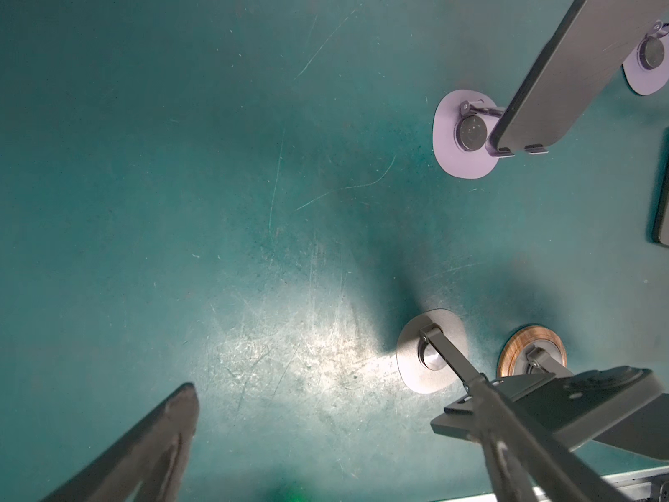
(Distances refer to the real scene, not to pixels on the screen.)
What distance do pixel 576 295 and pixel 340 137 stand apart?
0.33 meters

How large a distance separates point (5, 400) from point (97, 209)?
0.493 ft

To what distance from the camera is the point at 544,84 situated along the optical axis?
18.3cm

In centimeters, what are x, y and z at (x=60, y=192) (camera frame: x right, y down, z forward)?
(-20.4, -4.1, 21.0)

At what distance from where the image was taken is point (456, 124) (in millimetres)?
276

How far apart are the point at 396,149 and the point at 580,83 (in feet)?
0.45

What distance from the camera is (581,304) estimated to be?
336 mm

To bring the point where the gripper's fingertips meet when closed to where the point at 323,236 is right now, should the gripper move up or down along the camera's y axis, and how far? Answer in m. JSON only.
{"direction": "up", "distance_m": 0.061}

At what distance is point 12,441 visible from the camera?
0.720 ft

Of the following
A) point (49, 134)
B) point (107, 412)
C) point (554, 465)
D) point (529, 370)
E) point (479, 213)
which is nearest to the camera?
point (554, 465)

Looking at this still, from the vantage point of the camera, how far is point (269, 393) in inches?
10.28

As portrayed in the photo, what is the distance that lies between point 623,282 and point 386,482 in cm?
36.3

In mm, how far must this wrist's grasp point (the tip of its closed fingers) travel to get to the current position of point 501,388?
170

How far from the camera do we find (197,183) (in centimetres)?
23.0

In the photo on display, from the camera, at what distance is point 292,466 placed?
0.27 metres

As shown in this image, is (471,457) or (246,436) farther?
(471,457)

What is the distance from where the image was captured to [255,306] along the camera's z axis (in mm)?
250

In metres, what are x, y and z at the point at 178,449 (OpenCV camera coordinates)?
(-0.045, 0.054, 0.083)

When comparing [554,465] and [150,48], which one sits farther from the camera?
[150,48]

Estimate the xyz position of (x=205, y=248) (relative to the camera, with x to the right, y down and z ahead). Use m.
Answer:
(-0.108, -0.002, 0.236)

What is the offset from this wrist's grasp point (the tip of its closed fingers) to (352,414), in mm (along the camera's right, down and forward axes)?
(17, 103, 185)

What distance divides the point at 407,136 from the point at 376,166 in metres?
0.04

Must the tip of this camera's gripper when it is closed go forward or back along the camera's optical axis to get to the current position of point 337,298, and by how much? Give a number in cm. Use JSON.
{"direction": "forward", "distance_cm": 17.0}

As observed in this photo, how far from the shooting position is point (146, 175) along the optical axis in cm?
22.1

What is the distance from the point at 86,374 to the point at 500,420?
0.29 m

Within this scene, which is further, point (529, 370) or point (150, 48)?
point (529, 370)

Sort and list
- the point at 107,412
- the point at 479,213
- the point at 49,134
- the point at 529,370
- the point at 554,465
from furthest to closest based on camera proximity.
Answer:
the point at 529,370
the point at 479,213
the point at 107,412
the point at 49,134
the point at 554,465
